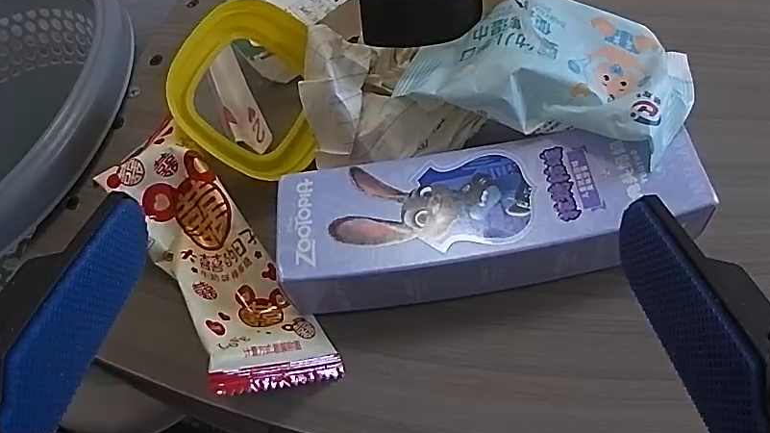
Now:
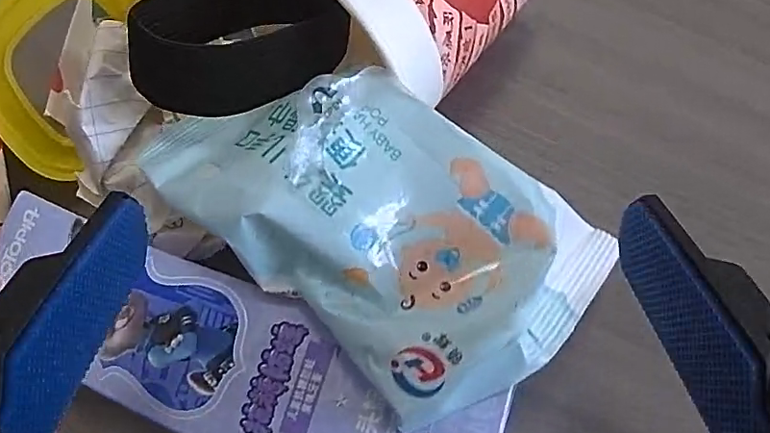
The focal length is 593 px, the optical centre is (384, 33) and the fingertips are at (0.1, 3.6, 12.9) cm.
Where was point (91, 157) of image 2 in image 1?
[344, 120]
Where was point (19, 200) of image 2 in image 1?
[285, 183]
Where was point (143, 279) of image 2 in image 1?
[437, 173]
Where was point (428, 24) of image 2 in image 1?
out of view
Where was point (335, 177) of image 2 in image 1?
[546, 39]
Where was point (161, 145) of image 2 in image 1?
[410, 81]
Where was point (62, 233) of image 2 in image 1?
[341, 183]
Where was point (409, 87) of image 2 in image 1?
out of view
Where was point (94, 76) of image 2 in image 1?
[330, 57]
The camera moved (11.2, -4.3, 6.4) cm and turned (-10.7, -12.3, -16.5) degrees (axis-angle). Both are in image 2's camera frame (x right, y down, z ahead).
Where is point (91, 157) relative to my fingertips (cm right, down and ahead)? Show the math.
In image 1: (344, 120)
Lens distortion: too large to triangulate
Depth ≈ 15.1 cm
Right of the camera ≈ -8.3 cm
Down from the camera ≈ 3.5 cm
From the fingertips = (right, down, depth) - fingertips = (-8.3, 3.5, 15.1) - (0.1, 3.6, 12.9) = (-8.4, -0.1, 2.2) cm
Would the fingertips close on that exact spot? no
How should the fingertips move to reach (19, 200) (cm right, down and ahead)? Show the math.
In image 1: (285, 183)
Lens distortion: too large to triangulate
Depth ≈ 15.1 cm
Right of the camera ≈ -11.2 cm
Down from the camera ≈ 5.1 cm
From the fingertips = (right, down, depth) - fingertips = (-11.2, 5.1, 15.1) - (0.1, 3.6, 12.9) = (-11.3, 1.5, 2.2) cm
Would the fingertips close on that exact spot? no
